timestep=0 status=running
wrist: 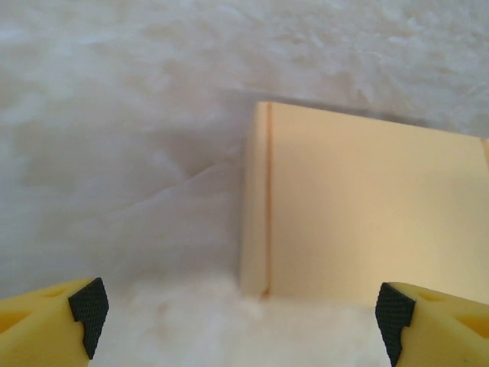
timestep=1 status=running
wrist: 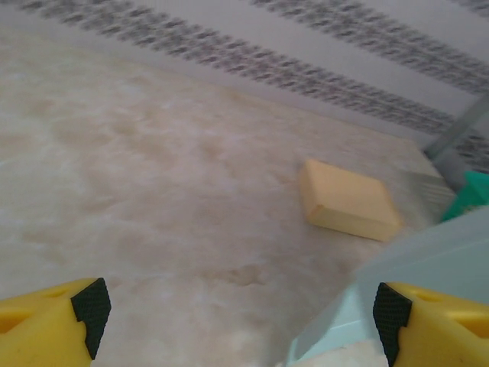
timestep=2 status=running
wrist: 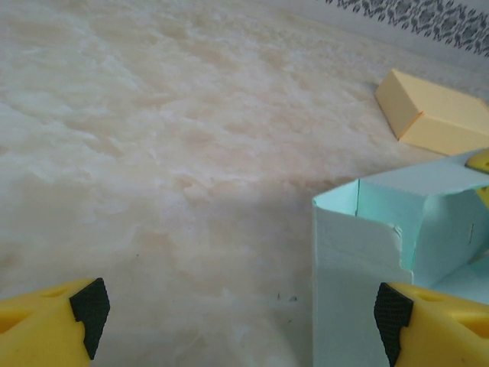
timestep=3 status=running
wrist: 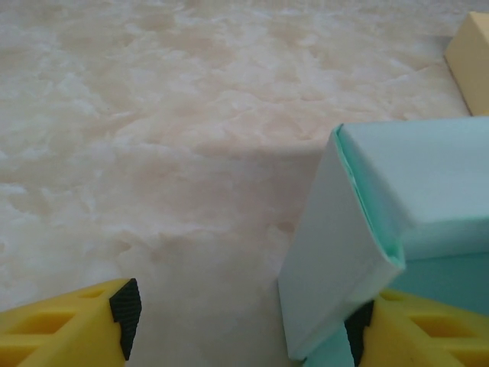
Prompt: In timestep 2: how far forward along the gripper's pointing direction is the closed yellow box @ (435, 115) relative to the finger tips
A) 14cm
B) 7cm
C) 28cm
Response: C

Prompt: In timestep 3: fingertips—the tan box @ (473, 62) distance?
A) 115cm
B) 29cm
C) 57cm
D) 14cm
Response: B

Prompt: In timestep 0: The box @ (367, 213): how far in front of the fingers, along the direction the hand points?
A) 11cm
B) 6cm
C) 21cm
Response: B

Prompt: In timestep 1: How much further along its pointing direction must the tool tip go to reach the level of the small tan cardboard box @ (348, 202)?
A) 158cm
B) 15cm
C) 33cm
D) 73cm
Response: C

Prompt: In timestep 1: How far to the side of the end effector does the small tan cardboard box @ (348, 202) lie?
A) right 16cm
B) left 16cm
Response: A

